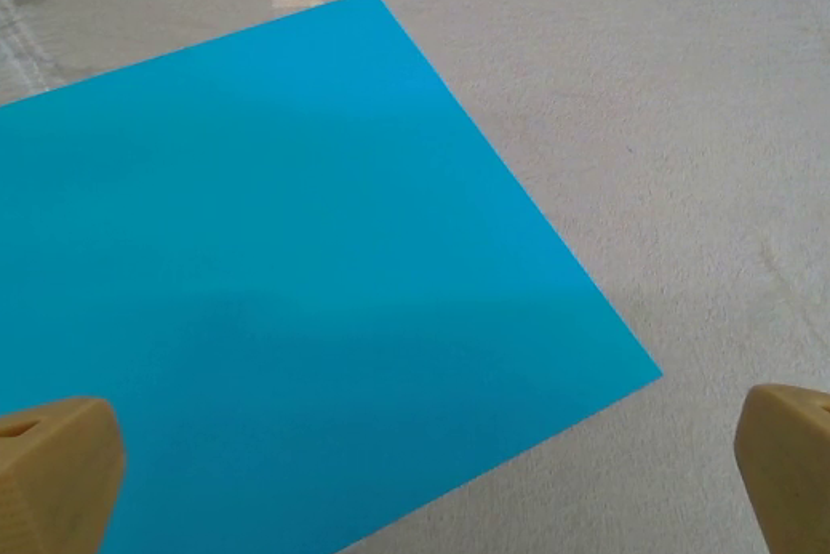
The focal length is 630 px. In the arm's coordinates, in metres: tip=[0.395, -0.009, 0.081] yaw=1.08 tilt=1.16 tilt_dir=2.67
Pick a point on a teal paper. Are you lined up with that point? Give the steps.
Teal paper: pixel (255, 237)
Where the gripper would land, going straight down: (431, 520)
Error right in the picture ≈ -0.055 m
Error up in the picture ≈ 0.079 m
Picture right, in the arm's axes = (cos(yaw), sin(yaw)) = (cos(1.08), sin(1.08)) = (0.471, 0.882)
Picture up, in the arm's axes = (-sin(yaw), cos(yaw)) = (-0.882, 0.471)
Move = error right × picture right + error up × picture up = -0.055 × (0.471, 0.882) + 0.079 × (-0.882, 0.471) = (-0.096, -0.011) m
Goal = tip + move = (0.395, -0.009) + (-0.096, -0.011) = (0.299, -0.020) m
Length of the move = √((-0.096)² + (-0.011)²) = 0.097 m
Lined up (within 0.02 m)? 0.097 ≥ 0.02, so no
